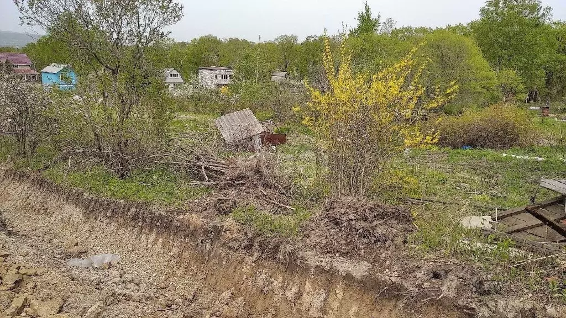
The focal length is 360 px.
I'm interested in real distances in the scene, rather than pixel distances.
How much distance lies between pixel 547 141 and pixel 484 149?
9.27ft

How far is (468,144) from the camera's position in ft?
47.8

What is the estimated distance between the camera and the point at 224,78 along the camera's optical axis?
1831 inches

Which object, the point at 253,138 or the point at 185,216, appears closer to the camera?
the point at 185,216

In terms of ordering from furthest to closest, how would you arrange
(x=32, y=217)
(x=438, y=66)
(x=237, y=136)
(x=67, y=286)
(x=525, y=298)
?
1. (x=438, y=66)
2. (x=237, y=136)
3. (x=32, y=217)
4. (x=67, y=286)
5. (x=525, y=298)

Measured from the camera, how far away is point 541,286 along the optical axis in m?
4.30

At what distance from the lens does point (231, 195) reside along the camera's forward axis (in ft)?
23.6

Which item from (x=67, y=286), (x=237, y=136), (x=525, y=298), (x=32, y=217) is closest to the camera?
(x=525, y=298)

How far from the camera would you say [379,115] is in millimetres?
6102

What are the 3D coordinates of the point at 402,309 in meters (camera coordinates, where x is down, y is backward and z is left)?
(1.90, -4.53, -1.50)

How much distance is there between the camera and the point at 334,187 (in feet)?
21.9

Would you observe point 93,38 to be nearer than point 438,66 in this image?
Yes

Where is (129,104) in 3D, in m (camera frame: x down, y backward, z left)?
(-1.40, -9.24, 3.95)

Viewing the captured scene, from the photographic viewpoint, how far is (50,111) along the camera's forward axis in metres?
9.91

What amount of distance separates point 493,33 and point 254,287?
32.7 m

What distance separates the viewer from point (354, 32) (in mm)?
29562

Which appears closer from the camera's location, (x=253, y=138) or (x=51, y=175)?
(x=51, y=175)

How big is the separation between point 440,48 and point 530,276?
59.2 feet

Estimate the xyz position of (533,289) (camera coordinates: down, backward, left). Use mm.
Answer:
(1564, -4297, -2999)

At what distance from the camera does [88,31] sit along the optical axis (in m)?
9.11

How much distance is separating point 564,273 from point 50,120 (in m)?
12.0

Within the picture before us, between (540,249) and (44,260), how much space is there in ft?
27.2

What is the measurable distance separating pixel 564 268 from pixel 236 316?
14.3 feet
